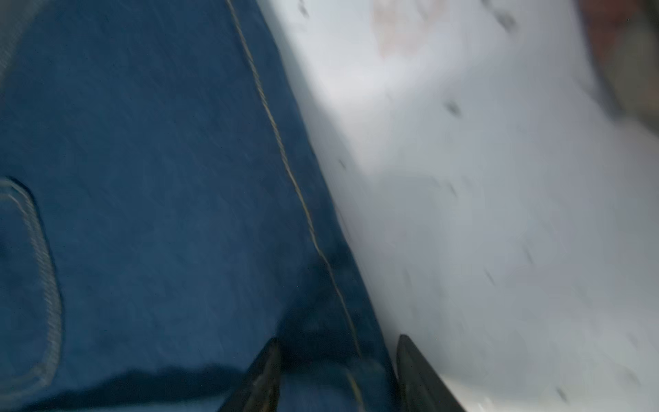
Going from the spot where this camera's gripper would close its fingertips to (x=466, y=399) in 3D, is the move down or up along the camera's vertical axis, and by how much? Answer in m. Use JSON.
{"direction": "down", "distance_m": 0.018}

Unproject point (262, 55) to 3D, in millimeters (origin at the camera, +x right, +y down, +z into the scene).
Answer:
(-30, -63, 98)

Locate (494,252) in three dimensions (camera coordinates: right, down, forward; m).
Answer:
(0.060, 0.013, 0.088)

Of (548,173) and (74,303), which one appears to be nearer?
(548,173)

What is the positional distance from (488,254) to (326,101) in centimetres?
8.7

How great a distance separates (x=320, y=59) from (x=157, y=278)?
0.363 feet

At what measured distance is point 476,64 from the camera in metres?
0.09

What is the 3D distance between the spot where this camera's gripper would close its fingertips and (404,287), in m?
0.04

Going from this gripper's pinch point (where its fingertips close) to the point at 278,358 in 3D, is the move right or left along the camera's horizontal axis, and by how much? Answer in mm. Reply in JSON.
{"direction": "left", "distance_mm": 21}

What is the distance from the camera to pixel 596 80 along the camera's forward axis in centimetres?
7.8

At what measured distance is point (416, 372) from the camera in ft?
0.23

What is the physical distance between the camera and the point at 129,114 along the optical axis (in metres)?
0.10

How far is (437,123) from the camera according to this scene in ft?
0.30

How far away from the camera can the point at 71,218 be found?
0.10m

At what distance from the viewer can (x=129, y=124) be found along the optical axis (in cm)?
9.7

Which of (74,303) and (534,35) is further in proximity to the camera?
(74,303)

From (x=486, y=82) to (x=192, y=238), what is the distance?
0.418ft

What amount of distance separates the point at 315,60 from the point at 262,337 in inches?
4.55

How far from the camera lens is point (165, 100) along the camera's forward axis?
9.5 centimetres

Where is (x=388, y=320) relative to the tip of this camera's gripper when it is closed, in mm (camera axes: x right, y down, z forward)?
(24, -9, 4)

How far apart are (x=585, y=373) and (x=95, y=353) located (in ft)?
0.65

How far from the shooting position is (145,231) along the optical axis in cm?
9.7

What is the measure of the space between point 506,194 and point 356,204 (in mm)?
56

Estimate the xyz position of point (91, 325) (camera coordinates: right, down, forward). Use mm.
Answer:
(-109, 46, 104)

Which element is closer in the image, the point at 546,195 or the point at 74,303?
the point at 546,195
